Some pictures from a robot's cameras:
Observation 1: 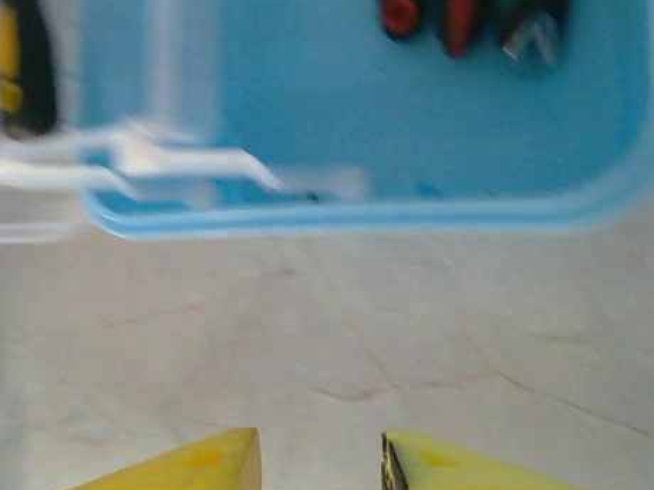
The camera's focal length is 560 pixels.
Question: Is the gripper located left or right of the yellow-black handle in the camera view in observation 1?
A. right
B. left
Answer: A

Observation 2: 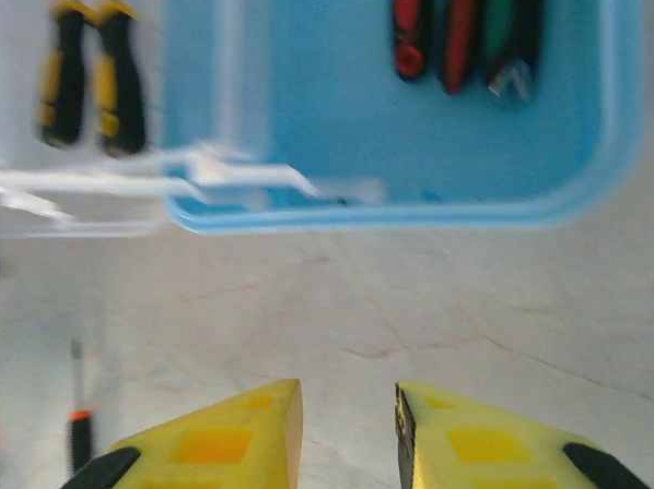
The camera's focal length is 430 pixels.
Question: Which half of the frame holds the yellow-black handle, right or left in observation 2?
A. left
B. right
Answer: A

